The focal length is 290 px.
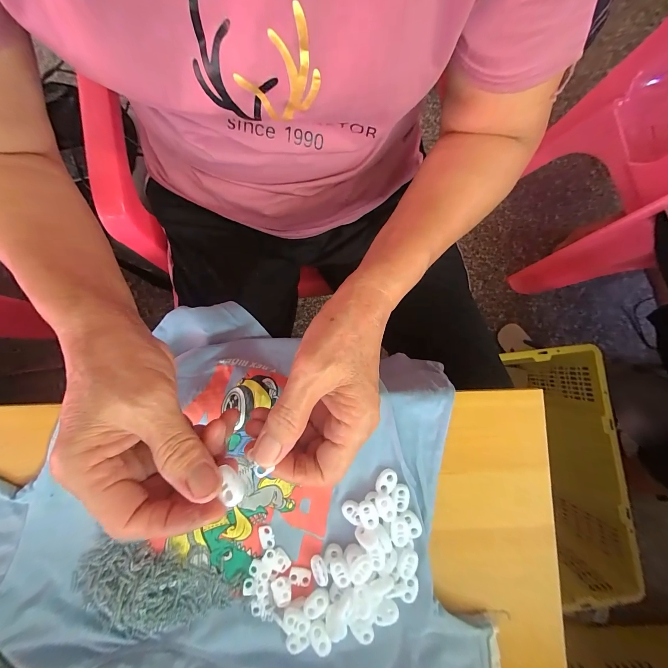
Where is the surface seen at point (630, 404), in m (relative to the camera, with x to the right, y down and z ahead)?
(0.774, 0.185, 0.748)

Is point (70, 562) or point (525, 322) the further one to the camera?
point (525, 322)

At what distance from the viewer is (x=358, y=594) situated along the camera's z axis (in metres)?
0.23

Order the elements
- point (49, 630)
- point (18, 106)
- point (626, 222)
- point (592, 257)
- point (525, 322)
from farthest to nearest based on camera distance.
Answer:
point (525, 322)
point (592, 257)
point (626, 222)
point (49, 630)
point (18, 106)

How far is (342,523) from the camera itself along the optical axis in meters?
0.25

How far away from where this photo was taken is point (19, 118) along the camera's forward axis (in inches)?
8.54

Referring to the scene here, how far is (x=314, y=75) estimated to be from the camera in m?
0.18

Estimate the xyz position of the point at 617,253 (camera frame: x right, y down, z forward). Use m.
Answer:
(0.555, -0.157, 0.559)

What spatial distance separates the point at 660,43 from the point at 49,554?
1096 millimetres

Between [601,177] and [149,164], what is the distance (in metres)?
1.09

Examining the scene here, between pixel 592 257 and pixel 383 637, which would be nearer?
pixel 383 637

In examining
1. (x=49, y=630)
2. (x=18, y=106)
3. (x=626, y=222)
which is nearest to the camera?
(x=18, y=106)

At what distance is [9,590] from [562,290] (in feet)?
3.66

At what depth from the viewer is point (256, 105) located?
200mm

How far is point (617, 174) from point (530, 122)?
0.50 m

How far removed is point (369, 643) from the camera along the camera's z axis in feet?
0.78

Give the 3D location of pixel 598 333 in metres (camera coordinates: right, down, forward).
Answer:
(0.734, -0.001, 0.793)

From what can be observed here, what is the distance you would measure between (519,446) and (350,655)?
0.23 meters

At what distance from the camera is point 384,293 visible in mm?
192

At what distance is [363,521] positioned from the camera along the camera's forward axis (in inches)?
9.45

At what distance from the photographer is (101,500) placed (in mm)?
141

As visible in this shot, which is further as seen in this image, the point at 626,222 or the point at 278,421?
the point at 626,222

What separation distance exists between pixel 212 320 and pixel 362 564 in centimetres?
25.6
